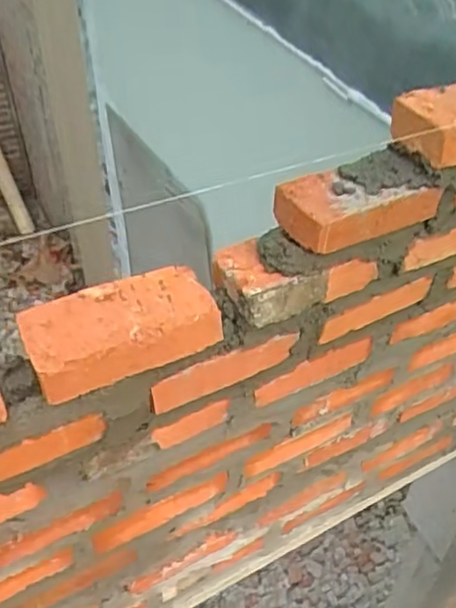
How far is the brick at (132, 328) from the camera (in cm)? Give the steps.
Endpoints: (29, 361), (211, 295)
True size ≈ 16.6 cm
Apparent size = √((211 - 29)² + (361 - 295)²) = 194 px
Focal length ≈ 660 px
Depth = focal length · true size / apparent size = 660 · 16.6 / 194 = 56.5 cm
